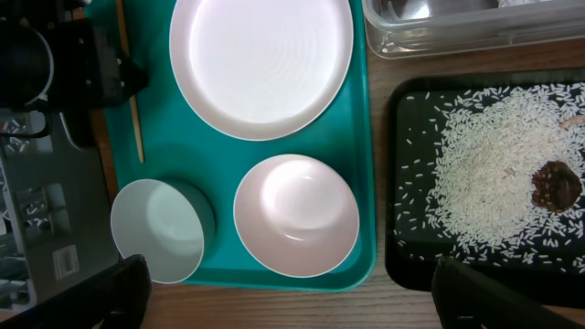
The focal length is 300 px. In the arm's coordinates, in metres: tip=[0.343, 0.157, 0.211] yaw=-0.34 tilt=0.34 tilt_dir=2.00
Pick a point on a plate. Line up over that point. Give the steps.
Plate: at (260, 50)
Going straight down, the gripper lands at: (342, 160)
Error right in the picture ≈ -0.085 m
Error up in the picture ≈ 0.109 m
Picture right, in the arm's axes = (cos(yaw), sin(yaw)) = (cos(-0.34), sin(-0.34)) = (0.943, -0.333)
Picture up, in the arm's axes = (-sin(yaw), cos(yaw)) = (0.333, 0.943)
Move = error right * picture right + error up * picture up = -0.085 * (0.943, -0.333) + 0.109 * (0.333, 0.943) = (-0.044, 0.131) m
Goal = tip + move = (0.343, 0.157) + (-0.044, 0.131) = (0.299, 0.288) m
Distance to move = sqrt((-0.044)^2 + 0.131^2) = 0.138 m
Already lined up (within 0.02 m)? 0.138 >= 0.02, so no
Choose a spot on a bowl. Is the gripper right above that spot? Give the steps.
Bowl: at (295, 205)
Going straight down, the gripper lands at: (342, 160)
Error right in the picture ≈ -0.046 m
Error up in the picture ≈ -0.048 m
Picture right, in the arm's axes = (cos(yaw), sin(yaw)) = (cos(-0.34), sin(-0.34)) = (0.943, -0.333)
Picture up, in the arm's axes = (-sin(yaw), cos(yaw)) = (0.333, 0.943)
Move = error right * picture right + error up * picture up = -0.046 * (0.943, -0.333) + (-0.048) * (0.333, 0.943) = (-0.059, -0.030) m
Goal = tip + move = (0.343, 0.157) + (-0.059, -0.030) = (0.284, 0.127) m
Distance to move = sqrt((-0.059)^2 + (-0.030)^2) = 0.066 m
Lined up (within 0.02 m)? 0.066 >= 0.02, so no
